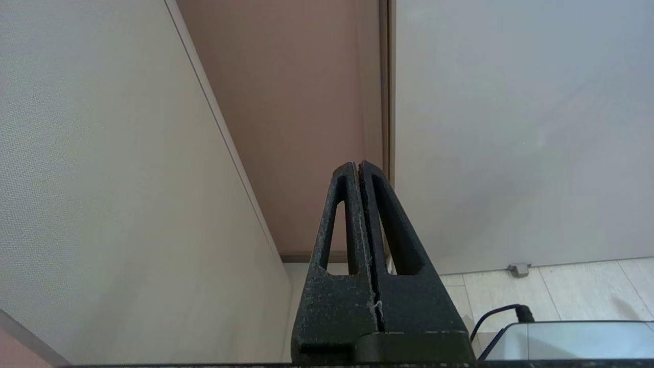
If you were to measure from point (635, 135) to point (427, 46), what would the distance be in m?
0.39

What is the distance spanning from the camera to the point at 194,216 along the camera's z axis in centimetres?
46.9

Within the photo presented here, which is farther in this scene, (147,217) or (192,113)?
(192,113)

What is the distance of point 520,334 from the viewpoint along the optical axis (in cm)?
52.3

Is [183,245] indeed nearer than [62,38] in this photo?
No

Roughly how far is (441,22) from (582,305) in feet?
2.35

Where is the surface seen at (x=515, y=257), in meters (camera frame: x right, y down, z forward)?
(0.463, 0.169, 0.812)

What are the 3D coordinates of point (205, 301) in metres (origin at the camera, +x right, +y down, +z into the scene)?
(-0.183, 0.169, 0.496)

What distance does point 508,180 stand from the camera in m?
0.64

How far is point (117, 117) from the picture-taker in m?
0.33

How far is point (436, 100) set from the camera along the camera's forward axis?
1.738ft

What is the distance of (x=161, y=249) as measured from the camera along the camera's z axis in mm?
396

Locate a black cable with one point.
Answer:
[524, 314]

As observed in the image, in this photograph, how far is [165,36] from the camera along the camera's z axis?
1.355 ft

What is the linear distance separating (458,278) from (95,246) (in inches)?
31.28

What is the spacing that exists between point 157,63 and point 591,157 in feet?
2.31

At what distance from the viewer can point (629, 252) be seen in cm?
76.4

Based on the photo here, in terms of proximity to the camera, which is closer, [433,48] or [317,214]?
[433,48]
